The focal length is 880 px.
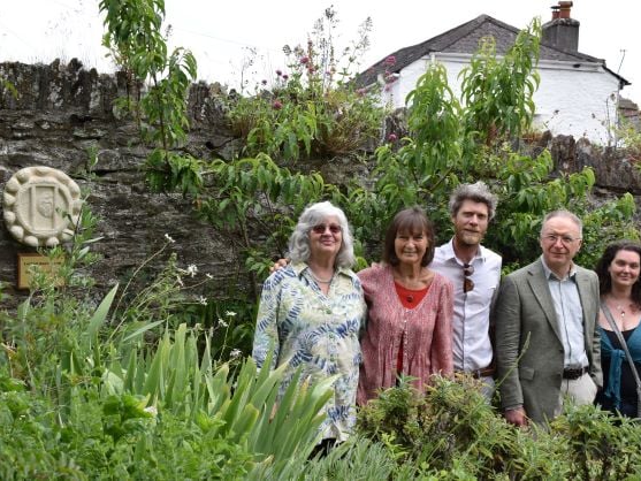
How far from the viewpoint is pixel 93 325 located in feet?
12.1

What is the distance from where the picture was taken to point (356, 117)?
605 centimetres

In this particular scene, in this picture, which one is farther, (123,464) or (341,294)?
(341,294)

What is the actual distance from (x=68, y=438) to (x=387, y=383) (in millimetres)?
2038

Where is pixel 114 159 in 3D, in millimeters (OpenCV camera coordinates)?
(-1261, -497, 5410)

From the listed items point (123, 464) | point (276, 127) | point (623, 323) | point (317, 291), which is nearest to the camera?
point (123, 464)

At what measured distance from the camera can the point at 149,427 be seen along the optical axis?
86.6 inches

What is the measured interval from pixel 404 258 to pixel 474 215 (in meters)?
0.51

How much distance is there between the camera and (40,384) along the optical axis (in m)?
2.78

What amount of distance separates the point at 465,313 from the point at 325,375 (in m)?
0.84

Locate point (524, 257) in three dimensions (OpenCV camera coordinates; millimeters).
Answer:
(1397, 114, 6055)

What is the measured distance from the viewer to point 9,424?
2.06 m

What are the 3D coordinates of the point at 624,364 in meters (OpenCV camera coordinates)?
(1.61, 0.65, 4.66)

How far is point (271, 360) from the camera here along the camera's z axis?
3.47 metres

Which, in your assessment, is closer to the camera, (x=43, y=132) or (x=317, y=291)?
(x=317, y=291)

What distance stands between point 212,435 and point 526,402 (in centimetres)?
238

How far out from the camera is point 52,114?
5219 mm

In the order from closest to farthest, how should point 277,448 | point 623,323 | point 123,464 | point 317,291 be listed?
point 123,464 → point 277,448 → point 317,291 → point 623,323

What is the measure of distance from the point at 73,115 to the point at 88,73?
0.90 ft

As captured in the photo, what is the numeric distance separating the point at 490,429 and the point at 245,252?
2.99 metres

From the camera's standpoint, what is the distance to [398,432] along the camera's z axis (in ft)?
10.3

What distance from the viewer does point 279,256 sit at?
228 inches
